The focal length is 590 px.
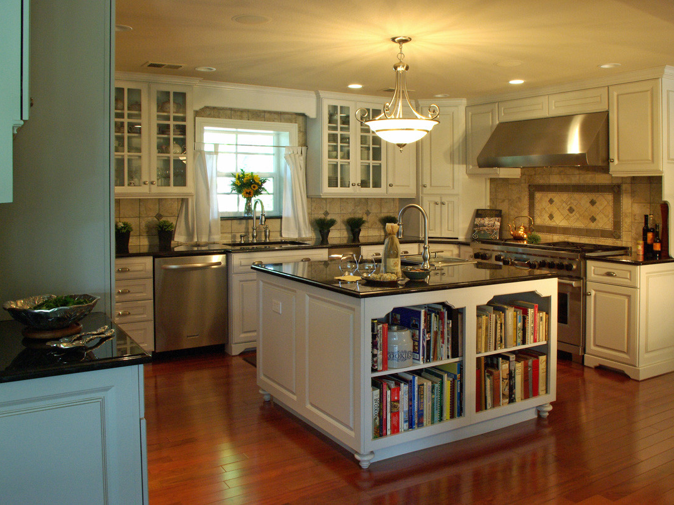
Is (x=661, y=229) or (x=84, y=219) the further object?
(x=661, y=229)

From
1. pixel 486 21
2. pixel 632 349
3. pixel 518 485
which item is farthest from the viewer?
pixel 632 349

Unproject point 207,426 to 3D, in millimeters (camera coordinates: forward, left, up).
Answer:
(3558, 781, -1054)

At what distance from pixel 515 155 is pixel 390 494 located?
3693mm

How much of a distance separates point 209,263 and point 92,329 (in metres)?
2.96

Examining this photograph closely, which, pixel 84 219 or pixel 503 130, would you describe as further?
pixel 503 130

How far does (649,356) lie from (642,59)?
89.4 inches

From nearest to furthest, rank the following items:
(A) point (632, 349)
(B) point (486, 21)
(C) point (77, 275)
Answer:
(C) point (77, 275)
(B) point (486, 21)
(A) point (632, 349)

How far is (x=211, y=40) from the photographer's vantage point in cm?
389

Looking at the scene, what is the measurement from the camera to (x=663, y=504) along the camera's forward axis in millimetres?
2668

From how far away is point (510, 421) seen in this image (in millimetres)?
3580

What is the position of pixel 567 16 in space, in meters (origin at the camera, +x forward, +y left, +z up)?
(3.33, -1.30, 1.34)

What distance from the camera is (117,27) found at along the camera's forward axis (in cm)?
359

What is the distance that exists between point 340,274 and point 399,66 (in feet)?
4.90

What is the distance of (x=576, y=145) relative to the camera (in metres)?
4.97

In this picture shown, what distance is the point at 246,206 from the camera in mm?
5817

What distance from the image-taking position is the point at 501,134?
578 cm

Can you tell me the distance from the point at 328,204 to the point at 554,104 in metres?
2.44

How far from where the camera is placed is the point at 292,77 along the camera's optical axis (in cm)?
512

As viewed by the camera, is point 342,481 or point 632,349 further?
point 632,349

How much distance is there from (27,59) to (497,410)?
295 cm

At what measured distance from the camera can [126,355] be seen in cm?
183

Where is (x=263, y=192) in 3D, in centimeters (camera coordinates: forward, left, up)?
(593, 74, 61)
